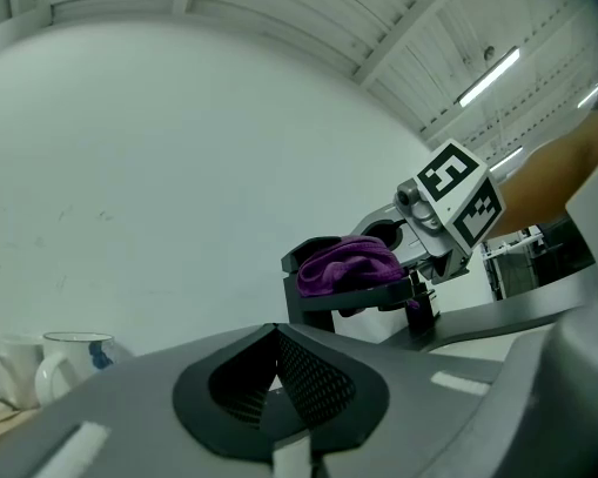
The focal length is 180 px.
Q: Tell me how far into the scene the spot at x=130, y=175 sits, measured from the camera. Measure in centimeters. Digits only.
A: 19.6
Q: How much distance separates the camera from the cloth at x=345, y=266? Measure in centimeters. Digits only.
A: 15.8
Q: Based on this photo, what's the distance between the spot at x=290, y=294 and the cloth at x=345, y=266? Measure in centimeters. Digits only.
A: 8.9
